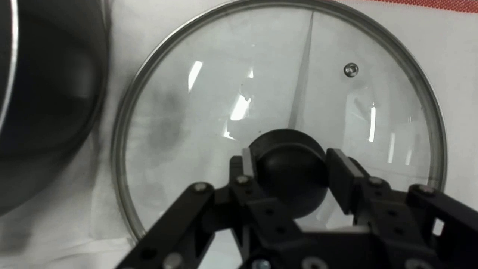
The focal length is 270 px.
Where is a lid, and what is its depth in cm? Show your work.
Location: (271, 64)
Endpoints: (115, 131), (427, 80)
Size in pixels = √((427 - 115)² + (131 - 80)²) = 316 px
Actual size ≈ 23.4 cm
Depth = focal length · actual size / size in pixels = 270 · 23.4 / 316 = 20.0 cm
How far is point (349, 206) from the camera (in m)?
0.14
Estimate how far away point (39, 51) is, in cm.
12.7
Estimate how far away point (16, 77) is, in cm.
11.6
